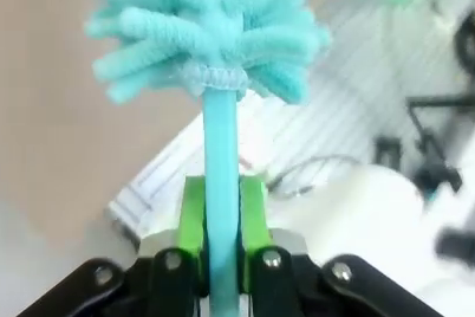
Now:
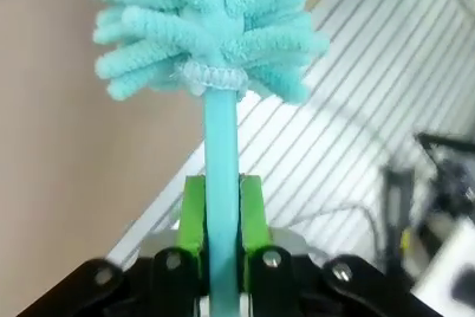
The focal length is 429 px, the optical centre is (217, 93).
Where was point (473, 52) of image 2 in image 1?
[445, 61]
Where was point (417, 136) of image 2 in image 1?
[405, 105]
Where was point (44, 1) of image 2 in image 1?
out of view
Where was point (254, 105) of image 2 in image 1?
hidden
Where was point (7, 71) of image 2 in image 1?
out of view
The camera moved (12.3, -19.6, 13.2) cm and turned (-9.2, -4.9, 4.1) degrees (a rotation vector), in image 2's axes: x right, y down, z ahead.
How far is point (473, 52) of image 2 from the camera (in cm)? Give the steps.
In image 1: (445, 61)
Lens distortion: too large to triangulate
Depth by eye ~ 78.7 cm
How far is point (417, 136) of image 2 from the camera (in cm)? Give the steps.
In image 1: (405, 105)
Lens distortion: too large to triangulate
Depth by eye ~ 61.9 cm
